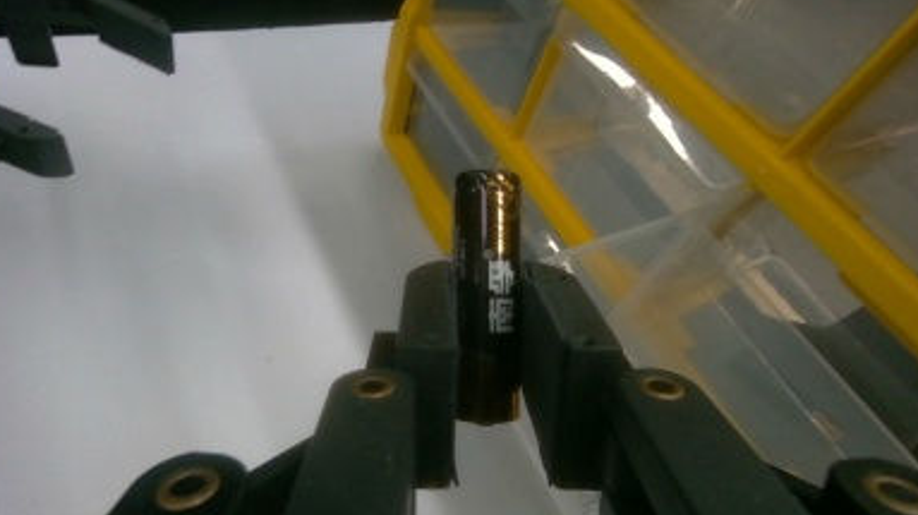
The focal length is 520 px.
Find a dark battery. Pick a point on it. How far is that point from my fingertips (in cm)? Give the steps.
Where the fingertips would meet: pixel (479, 298), depth ≈ 11.2 cm
Dark battery: pixel (487, 295), depth ≈ 9.7 cm
Ahead = object depth - fingertip depth = 9.7 - 11.2 = -1.5 cm
Right of the fingertips ≈ 0.0 cm
Down from the fingertips ≈ -0.1 cm
Distance = sqrt(ahead^2 + right^2 + down^2) = sqrt((-1.5)^2 + 0.0^2 + (-0.1)^2) = 1.5 cm
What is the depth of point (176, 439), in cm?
27.9
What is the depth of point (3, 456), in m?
0.257
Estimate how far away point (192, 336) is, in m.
0.315
